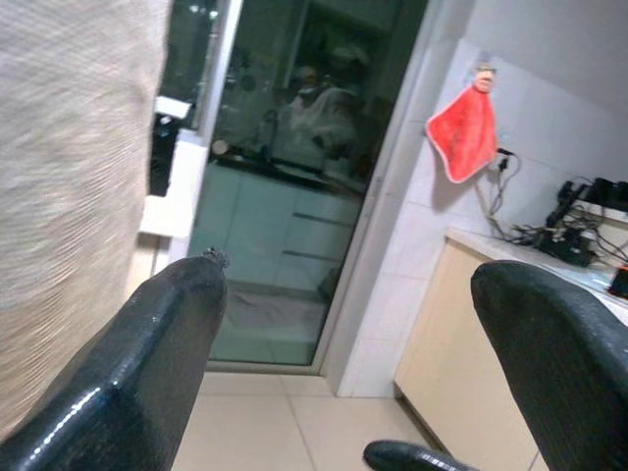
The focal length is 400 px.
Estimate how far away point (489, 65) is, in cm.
111.4
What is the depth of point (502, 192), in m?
1.274
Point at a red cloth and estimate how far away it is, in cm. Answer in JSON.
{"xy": [461, 131], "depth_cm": 111.7}
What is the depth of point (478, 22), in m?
1.070
